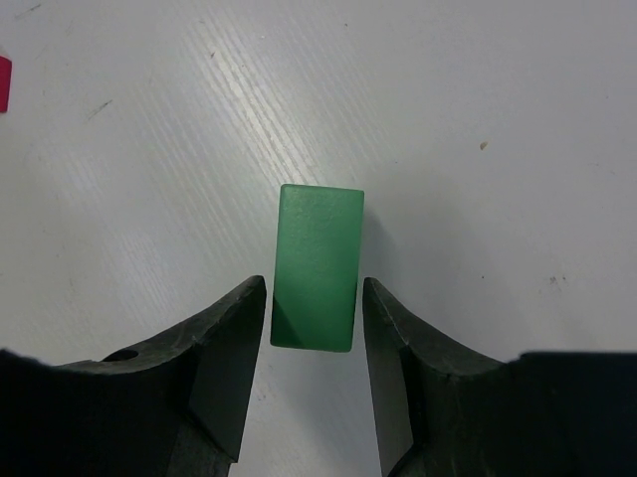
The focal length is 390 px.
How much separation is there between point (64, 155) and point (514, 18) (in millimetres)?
254

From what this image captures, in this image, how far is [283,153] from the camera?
21.1 centimetres

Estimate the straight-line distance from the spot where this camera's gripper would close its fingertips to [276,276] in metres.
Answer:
0.015

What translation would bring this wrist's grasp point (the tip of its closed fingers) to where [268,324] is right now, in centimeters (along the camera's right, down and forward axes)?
(-2.7, 3.0, 6.9)

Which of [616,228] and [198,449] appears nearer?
[198,449]

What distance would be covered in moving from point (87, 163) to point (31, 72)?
0.189 feet

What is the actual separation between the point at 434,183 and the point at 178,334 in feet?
0.523

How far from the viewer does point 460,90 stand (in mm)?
205

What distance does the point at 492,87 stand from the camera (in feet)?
0.670

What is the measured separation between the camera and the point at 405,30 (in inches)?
8.02

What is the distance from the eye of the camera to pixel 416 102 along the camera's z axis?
206 millimetres

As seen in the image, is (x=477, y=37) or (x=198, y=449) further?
(x=477, y=37)

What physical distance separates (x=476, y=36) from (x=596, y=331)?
0.565 feet

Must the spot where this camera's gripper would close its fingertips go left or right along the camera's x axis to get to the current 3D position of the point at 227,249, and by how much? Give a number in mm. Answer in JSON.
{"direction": "left", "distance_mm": 49}

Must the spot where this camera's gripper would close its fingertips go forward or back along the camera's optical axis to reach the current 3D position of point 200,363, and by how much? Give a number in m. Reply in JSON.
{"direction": "back", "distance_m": 0.070}

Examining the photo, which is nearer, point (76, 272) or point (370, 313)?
point (370, 313)

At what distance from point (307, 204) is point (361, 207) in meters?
0.020

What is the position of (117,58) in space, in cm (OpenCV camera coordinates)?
(-11.4, -9.7, 21.0)

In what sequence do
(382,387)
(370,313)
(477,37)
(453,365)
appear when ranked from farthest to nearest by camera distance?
(477,37), (370,313), (382,387), (453,365)

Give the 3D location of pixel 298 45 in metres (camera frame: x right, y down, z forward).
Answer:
(-0.015, -0.101, 0.206)

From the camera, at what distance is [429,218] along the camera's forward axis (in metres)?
0.211

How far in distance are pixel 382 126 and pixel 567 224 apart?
0.369 ft

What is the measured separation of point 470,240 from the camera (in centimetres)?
21.1

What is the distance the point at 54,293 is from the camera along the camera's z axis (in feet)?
0.726

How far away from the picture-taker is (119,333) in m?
0.222

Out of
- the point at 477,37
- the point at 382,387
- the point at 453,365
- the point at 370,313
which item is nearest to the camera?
the point at 453,365

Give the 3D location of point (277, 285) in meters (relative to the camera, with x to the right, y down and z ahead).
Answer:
(-0.018, 0.018, 0.142)
